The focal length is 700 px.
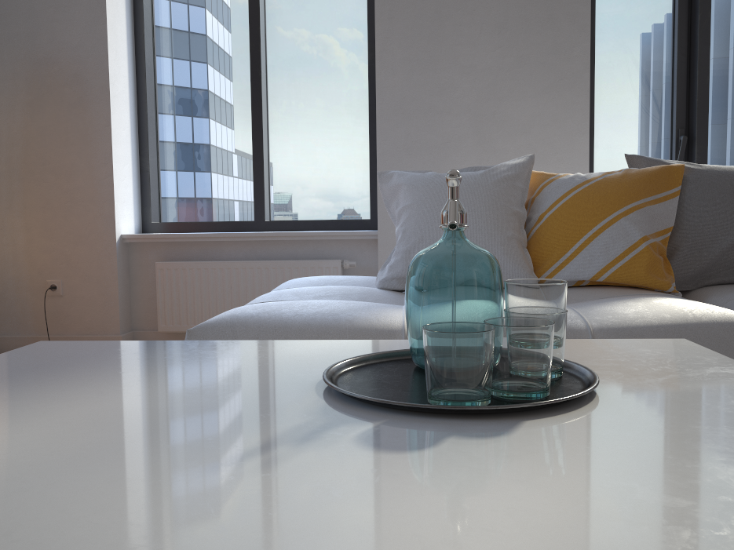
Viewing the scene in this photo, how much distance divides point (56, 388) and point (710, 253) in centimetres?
191

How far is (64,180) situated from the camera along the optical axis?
3442 mm

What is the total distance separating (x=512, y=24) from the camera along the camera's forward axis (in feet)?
10.7

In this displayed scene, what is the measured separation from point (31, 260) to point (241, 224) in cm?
106

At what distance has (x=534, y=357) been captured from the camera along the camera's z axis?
2.44 feet

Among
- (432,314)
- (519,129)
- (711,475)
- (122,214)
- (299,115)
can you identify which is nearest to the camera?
(711,475)

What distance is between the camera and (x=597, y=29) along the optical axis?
368 cm

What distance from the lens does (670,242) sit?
215cm

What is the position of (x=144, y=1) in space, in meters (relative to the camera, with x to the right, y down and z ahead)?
(-1.19, -1.46, 3.70)

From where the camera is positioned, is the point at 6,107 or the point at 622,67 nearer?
the point at 6,107

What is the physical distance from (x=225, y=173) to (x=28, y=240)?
1061 millimetres

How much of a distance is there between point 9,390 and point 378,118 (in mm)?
2684

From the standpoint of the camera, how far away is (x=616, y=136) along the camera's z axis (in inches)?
146

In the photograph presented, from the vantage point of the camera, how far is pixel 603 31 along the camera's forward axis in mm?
3682

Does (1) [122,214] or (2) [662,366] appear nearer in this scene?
(2) [662,366]

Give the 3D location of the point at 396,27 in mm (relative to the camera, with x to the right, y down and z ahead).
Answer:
(137, -1167, 3290)

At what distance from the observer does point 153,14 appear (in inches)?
150

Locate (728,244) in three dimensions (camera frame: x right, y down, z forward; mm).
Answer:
(1091, -92, 2105)

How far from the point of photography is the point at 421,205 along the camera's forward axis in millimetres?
2236

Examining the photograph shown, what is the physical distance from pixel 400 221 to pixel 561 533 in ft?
6.20

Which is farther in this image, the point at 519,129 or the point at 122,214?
the point at 122,214

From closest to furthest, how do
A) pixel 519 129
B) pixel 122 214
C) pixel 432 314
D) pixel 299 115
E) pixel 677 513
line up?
pixel 677 513, pixel 432 314, pixel 519 129, pixel 122 214, pixel 299 115

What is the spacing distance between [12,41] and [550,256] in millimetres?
2840
